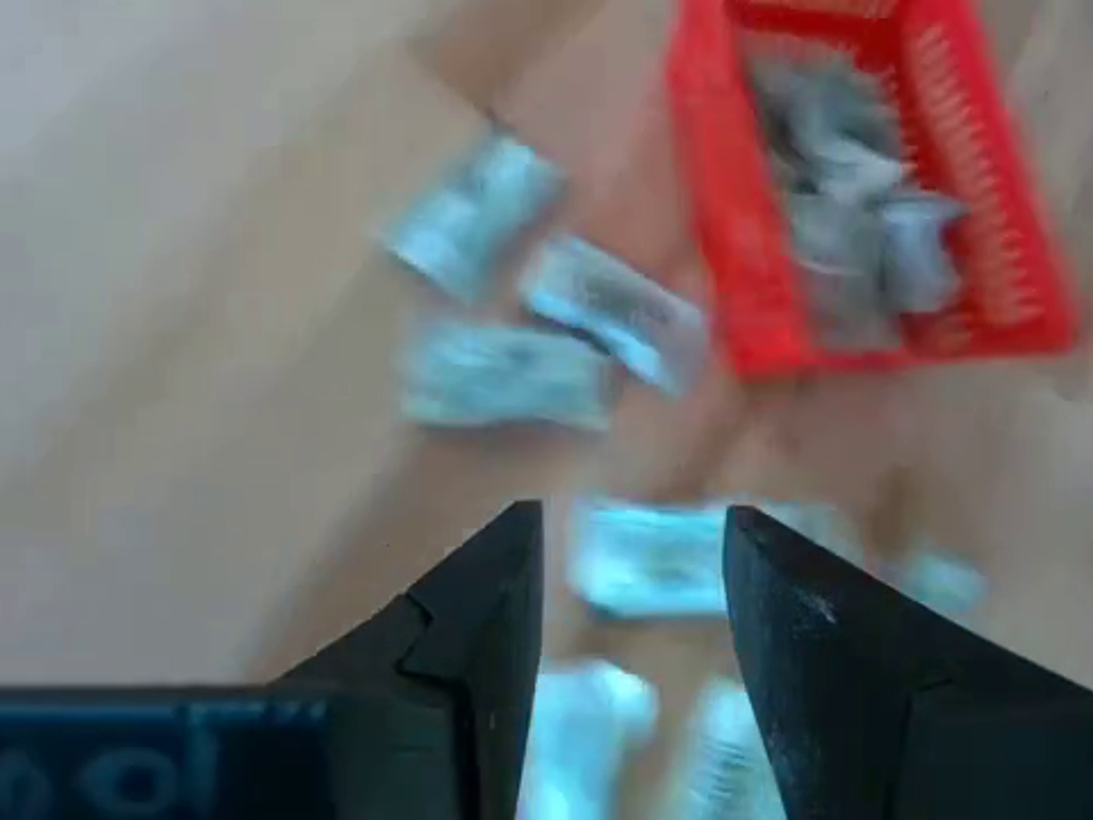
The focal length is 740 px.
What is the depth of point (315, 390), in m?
0.209
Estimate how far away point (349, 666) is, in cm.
6.1
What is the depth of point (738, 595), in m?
0.097
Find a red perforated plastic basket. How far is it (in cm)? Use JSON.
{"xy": [914, 42], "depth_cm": 28.2}
